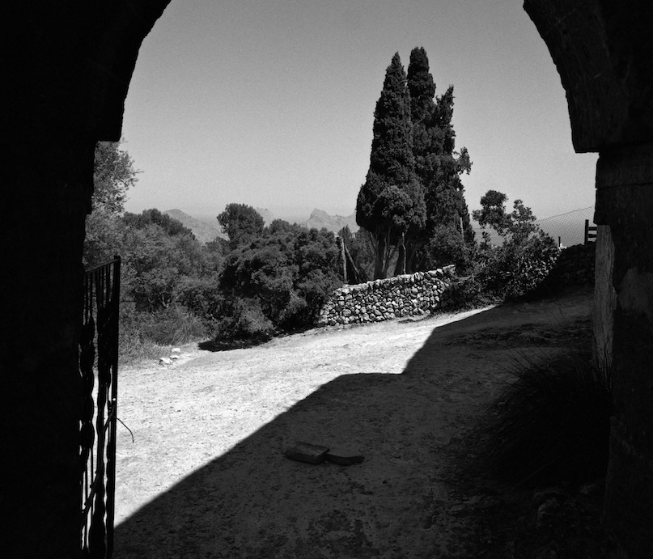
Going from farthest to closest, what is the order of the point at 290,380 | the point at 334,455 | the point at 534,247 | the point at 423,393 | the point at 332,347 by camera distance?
the point at 534,247, the point at 332,347, the point at 290,380, the point at 423,393, the point at 334,455

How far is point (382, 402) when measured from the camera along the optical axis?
6.67 meters

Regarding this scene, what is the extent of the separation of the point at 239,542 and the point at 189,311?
1705cm

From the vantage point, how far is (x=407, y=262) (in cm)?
2345

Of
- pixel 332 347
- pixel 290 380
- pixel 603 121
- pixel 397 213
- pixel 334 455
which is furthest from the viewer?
pixel 397 213

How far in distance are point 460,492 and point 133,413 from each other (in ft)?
13.9

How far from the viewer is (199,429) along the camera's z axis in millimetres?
6227

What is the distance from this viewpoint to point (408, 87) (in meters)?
23.3

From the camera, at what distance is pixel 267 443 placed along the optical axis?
569 centimetres

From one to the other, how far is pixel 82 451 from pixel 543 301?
12.9 meters

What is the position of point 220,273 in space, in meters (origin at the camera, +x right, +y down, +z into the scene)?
(-3.44, -0.22, 18.14)

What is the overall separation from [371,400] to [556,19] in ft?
17.4

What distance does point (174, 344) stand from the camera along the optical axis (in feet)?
51.3

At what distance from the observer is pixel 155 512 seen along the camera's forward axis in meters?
4.37

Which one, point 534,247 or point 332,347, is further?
point 534,247

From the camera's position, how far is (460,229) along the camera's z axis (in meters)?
23.6

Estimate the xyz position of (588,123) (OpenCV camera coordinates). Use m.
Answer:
(1.02, -0.61, 2.08)

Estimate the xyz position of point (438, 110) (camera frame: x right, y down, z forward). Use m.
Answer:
(4.87, -7.33, 23.37)

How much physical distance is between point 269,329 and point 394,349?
25.4 ft

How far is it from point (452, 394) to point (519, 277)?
8.88m

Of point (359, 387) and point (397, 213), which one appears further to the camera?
point (397, 213)

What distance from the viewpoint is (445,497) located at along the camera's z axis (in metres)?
4.25

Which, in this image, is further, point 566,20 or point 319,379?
point 319,379
